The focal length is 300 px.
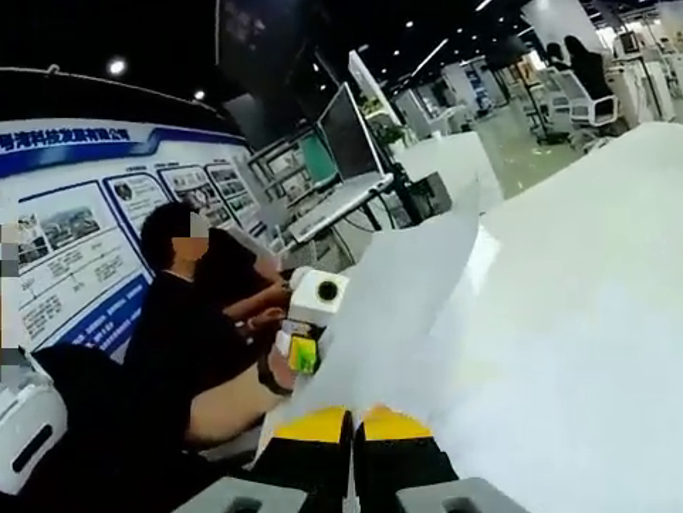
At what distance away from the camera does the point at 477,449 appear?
182 millimetres

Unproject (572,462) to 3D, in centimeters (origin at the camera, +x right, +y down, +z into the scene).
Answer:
(16.0, 14.0, 12.1)

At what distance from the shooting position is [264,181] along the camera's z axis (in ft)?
16.864

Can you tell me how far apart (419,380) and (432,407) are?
1.72 inches

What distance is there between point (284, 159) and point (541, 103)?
14.249 feet

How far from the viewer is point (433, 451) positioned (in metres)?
0.071

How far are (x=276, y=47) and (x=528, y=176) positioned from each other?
298.5cm

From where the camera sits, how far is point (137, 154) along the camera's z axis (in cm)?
208.7

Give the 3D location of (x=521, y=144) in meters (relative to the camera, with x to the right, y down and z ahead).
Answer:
(2.762, -1.782, 3.785)

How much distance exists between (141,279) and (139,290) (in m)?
0.090

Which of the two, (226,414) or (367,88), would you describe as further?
(367,88)

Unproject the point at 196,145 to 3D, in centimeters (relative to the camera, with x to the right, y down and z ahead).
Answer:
(-186.4, -144.3, 334.5)

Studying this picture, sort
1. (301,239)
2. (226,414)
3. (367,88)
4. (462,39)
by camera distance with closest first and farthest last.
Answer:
(226,414) → (301,239) → (367,88) → (462,39)

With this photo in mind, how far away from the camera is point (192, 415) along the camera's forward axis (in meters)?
0.403

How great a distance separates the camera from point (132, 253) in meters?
1.635

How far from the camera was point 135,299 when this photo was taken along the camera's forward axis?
1488 mm

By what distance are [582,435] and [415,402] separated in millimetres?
170

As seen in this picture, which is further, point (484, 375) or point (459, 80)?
point (459, 80)

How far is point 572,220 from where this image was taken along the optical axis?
358mm

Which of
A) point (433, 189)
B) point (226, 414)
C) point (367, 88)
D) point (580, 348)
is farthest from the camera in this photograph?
point (367, 88)

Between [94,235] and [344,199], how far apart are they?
1634mm

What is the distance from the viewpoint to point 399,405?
0.907 ft

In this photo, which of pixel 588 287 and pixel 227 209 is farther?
pixel 227 209
